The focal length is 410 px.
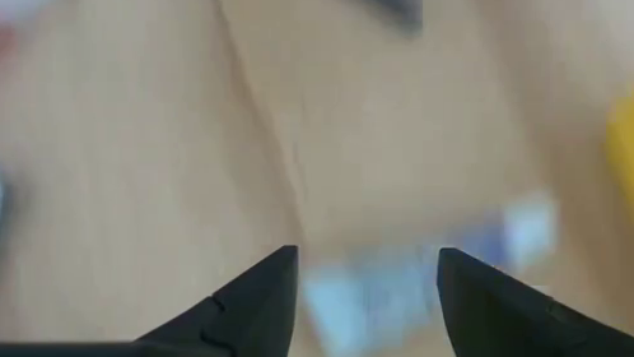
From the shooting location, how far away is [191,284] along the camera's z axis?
17.6cm

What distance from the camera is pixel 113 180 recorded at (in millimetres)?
187

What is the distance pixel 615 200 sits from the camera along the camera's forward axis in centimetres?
17.2

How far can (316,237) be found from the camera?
176 millimetres

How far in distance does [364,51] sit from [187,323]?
6.20 inches

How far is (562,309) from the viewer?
0.222 ft

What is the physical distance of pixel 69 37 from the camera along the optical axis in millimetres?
203

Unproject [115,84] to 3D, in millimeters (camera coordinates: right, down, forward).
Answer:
(-93, -43, 197)

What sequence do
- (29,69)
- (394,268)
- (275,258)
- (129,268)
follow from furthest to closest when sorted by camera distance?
1. (29,69)
2. (129,268)
3. (394,268)
4. (275,258)

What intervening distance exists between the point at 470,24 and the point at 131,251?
18.5 cm

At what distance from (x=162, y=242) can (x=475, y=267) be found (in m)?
0.137

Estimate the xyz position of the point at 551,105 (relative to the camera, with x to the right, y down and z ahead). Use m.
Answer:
(0.107, -0.033, 0.182)

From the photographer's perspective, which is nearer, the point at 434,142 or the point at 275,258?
the point at 275,258

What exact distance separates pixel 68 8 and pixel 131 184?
0.095 m

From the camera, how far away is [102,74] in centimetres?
19.8

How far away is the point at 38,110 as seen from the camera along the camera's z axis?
0.644 ft

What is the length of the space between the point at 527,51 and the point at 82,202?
0.213m

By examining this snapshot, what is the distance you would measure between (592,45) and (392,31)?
0.094 metres

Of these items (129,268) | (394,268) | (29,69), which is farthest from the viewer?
(29,69)

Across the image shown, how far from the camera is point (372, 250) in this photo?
174mm

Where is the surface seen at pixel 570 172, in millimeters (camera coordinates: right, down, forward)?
(112, -3, 176)

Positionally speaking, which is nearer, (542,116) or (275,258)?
(275,258)

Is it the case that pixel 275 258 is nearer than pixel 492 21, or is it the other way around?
pixel 275 258
